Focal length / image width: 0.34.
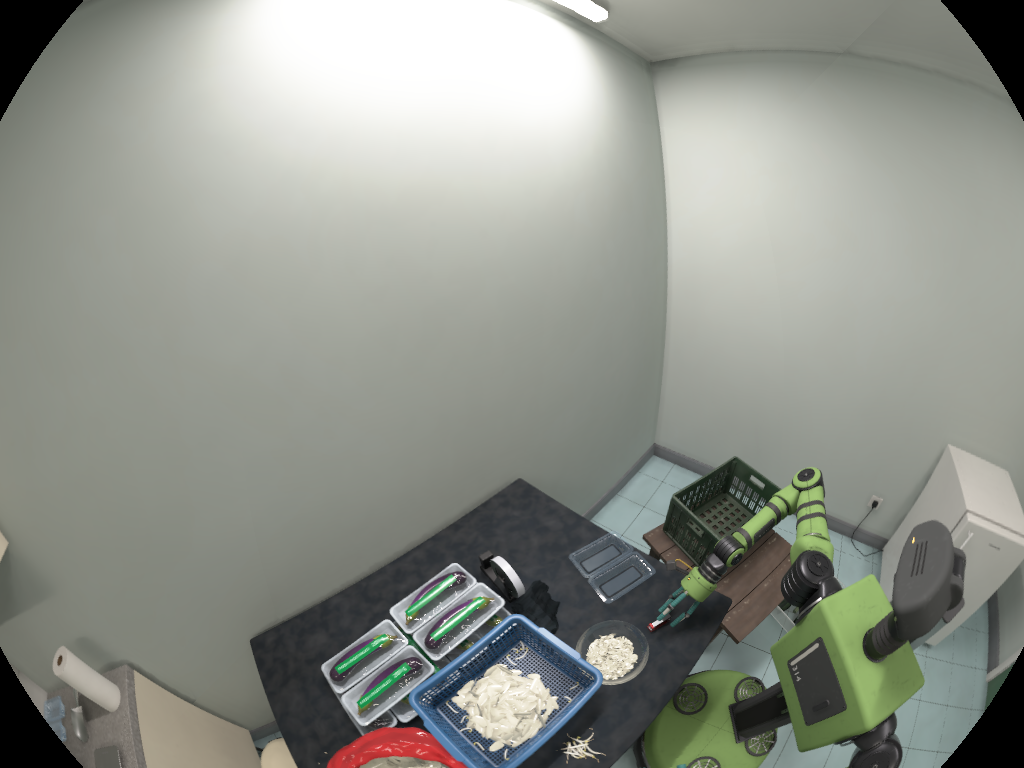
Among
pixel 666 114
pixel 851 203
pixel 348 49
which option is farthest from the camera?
pixel 666 114

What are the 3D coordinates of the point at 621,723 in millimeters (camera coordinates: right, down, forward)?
(247, 766, 485)

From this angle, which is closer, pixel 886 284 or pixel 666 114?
pixel 886 284

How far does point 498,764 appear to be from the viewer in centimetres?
42.6

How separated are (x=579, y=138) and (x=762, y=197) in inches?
38.44

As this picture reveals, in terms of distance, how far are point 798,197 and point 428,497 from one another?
2044 millimetres

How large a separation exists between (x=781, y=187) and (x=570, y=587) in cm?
189.8

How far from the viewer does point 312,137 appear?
0.54 metres

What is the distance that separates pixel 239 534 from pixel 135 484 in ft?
1.03

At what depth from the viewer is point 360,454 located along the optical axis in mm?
867

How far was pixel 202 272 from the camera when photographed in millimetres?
484

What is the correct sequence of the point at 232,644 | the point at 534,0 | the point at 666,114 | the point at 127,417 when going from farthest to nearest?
the point at 666,114 > the point at 534,0 > the point at 232,644 > the point at 127,417

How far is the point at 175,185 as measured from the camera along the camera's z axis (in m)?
0.38

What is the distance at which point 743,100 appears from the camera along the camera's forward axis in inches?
39.73

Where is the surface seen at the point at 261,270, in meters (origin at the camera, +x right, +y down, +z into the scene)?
(-0.533, -0.242, 0.577)

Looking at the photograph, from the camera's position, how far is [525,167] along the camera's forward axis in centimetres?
95.6

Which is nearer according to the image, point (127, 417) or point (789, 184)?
point (127, 417)

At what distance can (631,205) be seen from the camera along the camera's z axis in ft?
4.58

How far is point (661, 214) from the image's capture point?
5.270 ft

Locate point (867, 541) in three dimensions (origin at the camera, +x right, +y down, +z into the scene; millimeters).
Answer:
(2213, 980, 1169)

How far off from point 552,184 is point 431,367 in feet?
2.43

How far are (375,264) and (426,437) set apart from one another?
51.6 cm

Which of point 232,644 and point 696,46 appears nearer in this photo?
point 232,644
